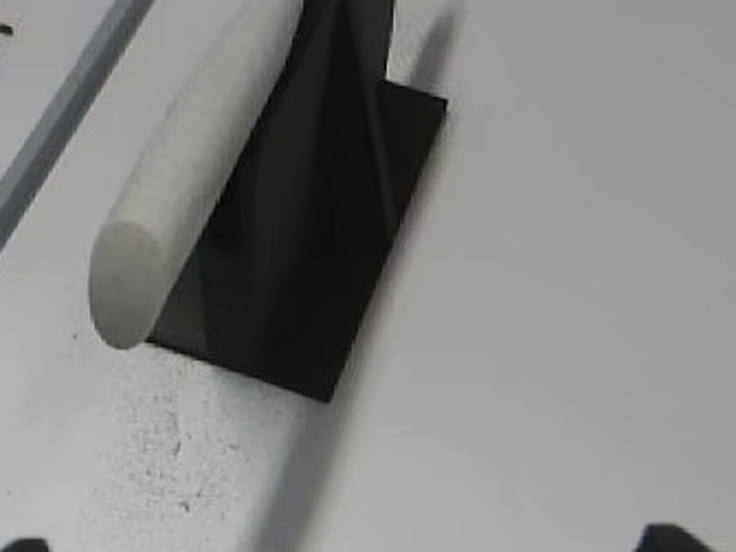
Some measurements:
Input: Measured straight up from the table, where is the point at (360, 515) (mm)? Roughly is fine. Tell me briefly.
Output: It's 0 mm up.
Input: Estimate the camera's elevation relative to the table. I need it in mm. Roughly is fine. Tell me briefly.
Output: It's 353 mm up.
